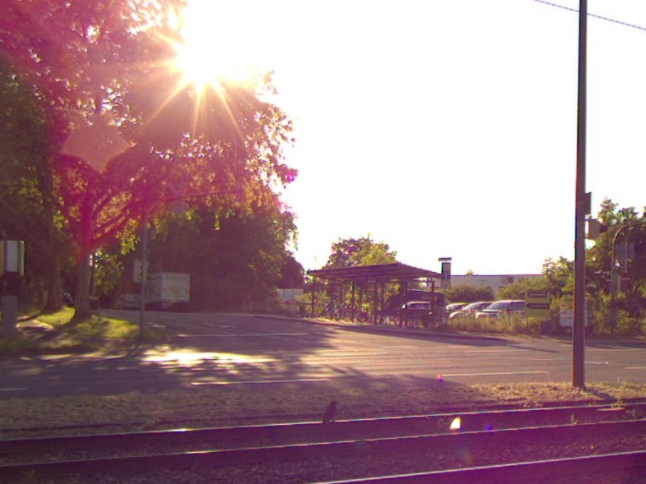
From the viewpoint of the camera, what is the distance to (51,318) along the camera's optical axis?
37.4 meters

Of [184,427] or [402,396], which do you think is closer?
[184,427]

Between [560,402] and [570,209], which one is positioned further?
[570,209]

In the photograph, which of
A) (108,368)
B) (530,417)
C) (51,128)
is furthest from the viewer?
(51,128)

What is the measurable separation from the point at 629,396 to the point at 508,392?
1.91m

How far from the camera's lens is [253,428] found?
971 cm

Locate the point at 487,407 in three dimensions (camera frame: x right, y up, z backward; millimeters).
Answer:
(2357, -2271, -11301)

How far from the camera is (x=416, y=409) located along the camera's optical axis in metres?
11.5

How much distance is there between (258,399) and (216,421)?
1.09 meters

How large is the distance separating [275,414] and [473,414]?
278 cm

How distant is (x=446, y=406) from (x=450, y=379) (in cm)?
416

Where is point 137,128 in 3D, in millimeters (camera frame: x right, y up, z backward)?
(-7778, 4578, -35353)

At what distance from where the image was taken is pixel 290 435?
948 centimetres

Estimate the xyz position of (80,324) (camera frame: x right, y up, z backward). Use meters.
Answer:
(-9.96, -3.29, -34.18)

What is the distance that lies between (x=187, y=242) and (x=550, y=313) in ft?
150

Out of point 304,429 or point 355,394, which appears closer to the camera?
point 304,429

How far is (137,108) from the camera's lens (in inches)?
1374

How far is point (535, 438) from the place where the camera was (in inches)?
368

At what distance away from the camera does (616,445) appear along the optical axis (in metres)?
8.66

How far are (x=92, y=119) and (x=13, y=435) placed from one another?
35.1 metres

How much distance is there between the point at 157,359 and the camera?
69.0 feet

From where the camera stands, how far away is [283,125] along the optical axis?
46.5 metres

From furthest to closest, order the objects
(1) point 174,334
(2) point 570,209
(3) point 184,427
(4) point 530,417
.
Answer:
(1) point 174,334
(2) point 570,209
(4) point 530,417
(3) point 184,427
